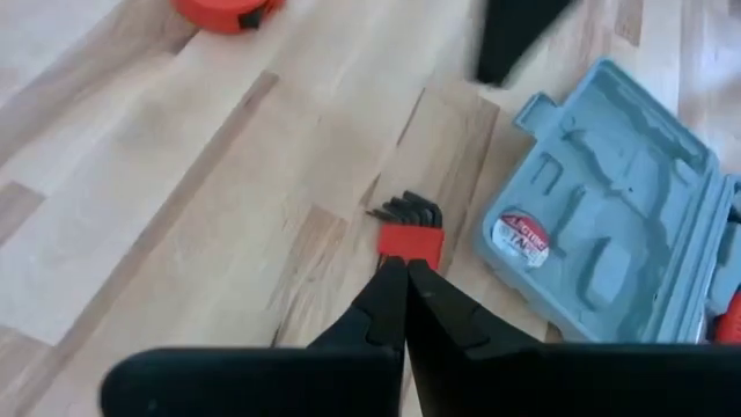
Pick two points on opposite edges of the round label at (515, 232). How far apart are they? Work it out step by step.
Actual span ≈ 3.5 cm
Endpoints: (497, 221), (548, 253)
Span in pixels = sqrt((548 - 497)^2 + (253 - 221)^2) = 60 px
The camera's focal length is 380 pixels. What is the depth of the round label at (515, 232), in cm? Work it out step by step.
Depth = focal length * actual span / span in pixels = 380 * 3.5 / 60 = 22.2 cm
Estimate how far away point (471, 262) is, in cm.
22.2
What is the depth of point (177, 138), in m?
0.198
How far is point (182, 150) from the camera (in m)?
0.197
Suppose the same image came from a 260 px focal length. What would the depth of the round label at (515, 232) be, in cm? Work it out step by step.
Depth = focal length * actual span / span in pixels = 260 * 3.5 / 60 = 15.2 cm
